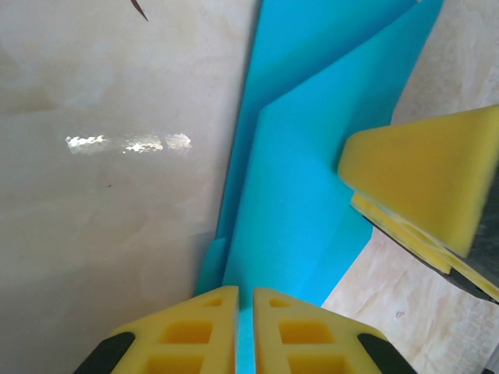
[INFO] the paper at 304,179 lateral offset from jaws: 2 centimeters to the right
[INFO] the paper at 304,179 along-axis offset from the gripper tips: 4 centimeters
